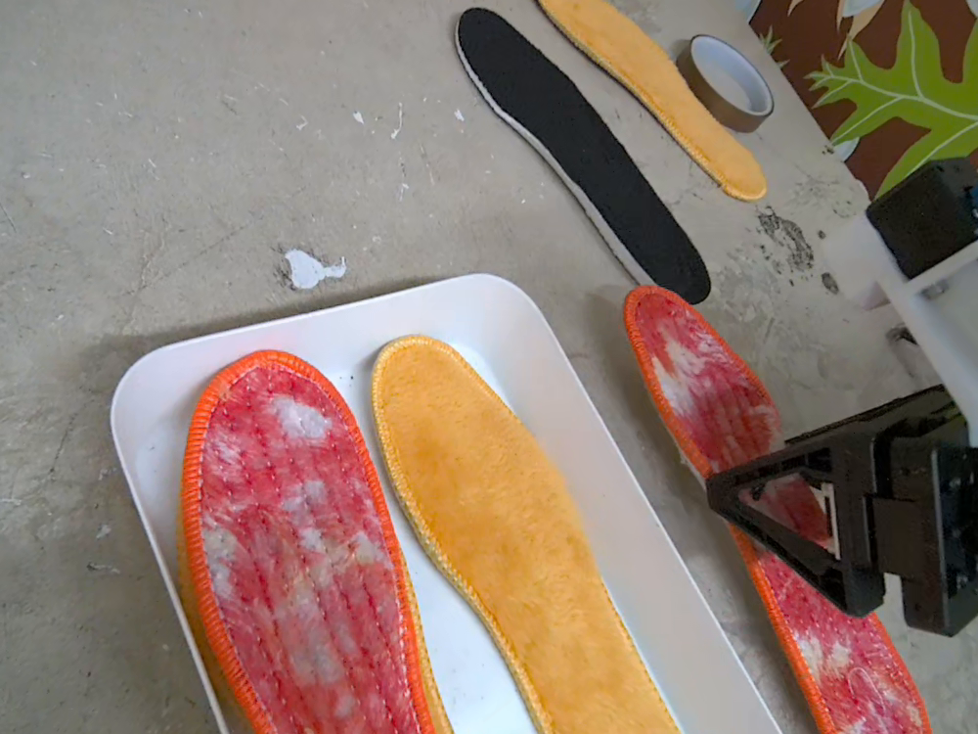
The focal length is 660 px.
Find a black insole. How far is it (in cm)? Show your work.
Position in the image: (523, 81)
Edges: (463, 12), (704, 299)
Size in the image = √((704 - 463)² + (299 - 12)²) = 375 px
True size ≈ 23.9 cm
Depth = focal length · true size / size in the image = 660 · 23.9 / 375 = 42.1 cm
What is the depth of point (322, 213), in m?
0.328
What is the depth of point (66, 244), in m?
0.267
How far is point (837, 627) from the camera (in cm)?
30.9
